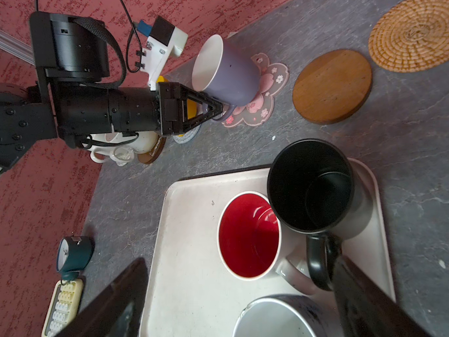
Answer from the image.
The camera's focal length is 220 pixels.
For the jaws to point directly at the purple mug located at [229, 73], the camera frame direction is up.
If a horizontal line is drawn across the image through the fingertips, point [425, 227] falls above it.
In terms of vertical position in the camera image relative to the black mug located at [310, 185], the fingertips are further down.
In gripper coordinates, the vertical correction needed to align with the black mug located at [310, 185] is 8.2 cm down.
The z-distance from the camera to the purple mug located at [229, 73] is 33.1 cm.
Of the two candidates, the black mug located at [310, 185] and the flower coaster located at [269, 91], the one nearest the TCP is the black mug.
